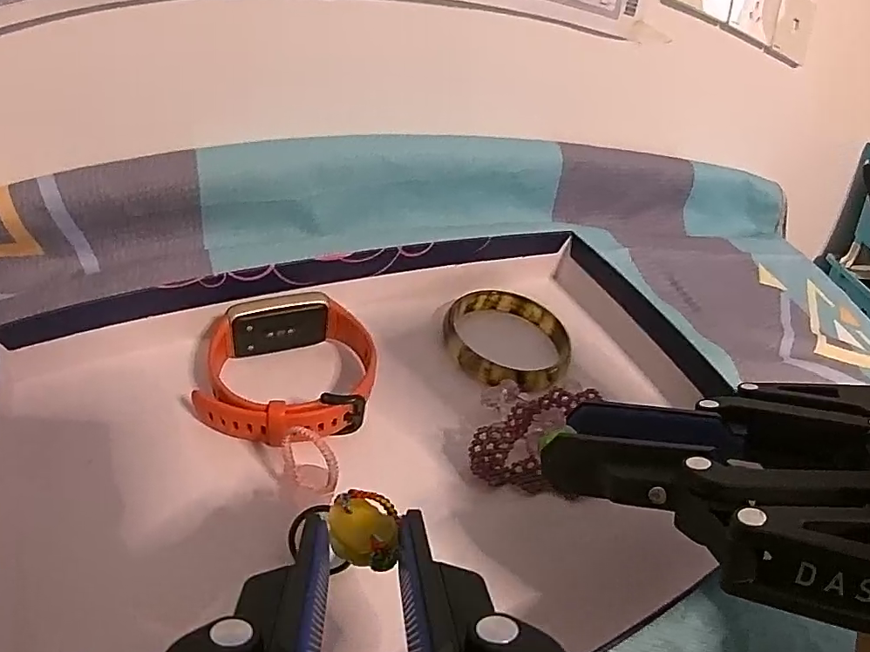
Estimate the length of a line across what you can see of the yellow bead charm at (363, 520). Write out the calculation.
Real size: about 1.9 cm
Opposite edges: (363, 490), (363, 567)
Apparent size = 567 - 490 = 77 px
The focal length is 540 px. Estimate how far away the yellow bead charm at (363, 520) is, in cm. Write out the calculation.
Depth = focal length * real size / apparent size = 540 * 1.9 / 77 = 13.3 cm
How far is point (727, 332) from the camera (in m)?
0.278
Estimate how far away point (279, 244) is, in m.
0.313
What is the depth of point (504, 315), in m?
0.262
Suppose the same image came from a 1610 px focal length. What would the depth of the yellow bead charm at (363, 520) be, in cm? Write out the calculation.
Depth = focal length * real size / apparent size = 1610 * 1.9 / 77 = 39.7 cm
